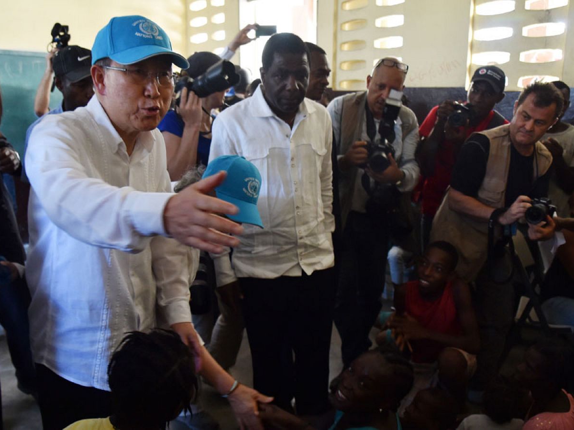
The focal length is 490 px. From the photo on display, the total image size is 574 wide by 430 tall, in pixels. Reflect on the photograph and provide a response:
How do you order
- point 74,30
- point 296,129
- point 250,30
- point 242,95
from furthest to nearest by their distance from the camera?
point 74,30 → point 242,95 → point 250,30 → point 296,129

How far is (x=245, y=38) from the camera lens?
3112 mm

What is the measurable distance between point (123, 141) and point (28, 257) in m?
0.42

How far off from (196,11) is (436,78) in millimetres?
4384

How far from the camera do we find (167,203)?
95 cm

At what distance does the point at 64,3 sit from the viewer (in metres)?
6.39

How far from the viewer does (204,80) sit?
2.32 metres

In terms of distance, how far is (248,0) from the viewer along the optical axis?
7.22m

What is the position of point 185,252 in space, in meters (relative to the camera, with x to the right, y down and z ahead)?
(-0.31, 0.11, 1.52)

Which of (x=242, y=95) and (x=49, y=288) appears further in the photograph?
(x=242, y=95)

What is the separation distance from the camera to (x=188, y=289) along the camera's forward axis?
1.53m

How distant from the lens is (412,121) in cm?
293

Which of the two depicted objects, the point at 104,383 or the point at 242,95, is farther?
the point at 242,95

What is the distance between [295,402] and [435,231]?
1219 mm

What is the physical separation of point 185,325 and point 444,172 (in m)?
2.28

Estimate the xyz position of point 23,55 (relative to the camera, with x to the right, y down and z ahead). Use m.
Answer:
(-2.98, -1.81, 5.79)

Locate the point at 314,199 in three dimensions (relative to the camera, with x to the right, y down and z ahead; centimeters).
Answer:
(12, -7, 216)

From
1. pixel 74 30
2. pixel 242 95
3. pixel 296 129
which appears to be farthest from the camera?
pixel 74 30

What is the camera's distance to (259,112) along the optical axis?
208 cm

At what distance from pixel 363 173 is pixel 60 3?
5394 millimetres

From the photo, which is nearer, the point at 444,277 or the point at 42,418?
the point at 42,418

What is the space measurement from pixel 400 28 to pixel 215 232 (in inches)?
200

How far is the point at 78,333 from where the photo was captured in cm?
133
